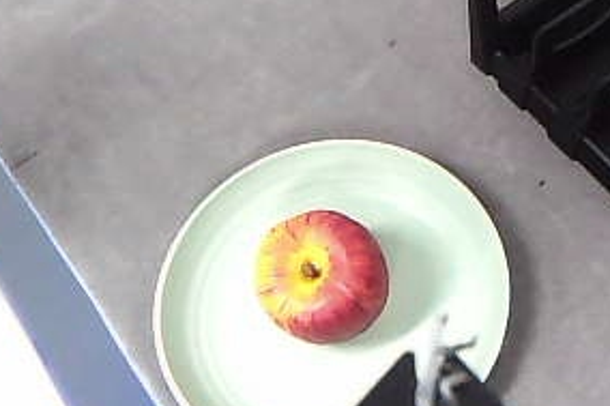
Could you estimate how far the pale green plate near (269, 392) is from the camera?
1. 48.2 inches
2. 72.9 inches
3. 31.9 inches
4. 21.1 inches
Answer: 4
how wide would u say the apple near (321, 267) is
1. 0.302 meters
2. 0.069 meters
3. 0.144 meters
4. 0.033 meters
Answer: 2
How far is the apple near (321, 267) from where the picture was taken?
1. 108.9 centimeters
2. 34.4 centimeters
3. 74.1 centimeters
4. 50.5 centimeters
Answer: 4
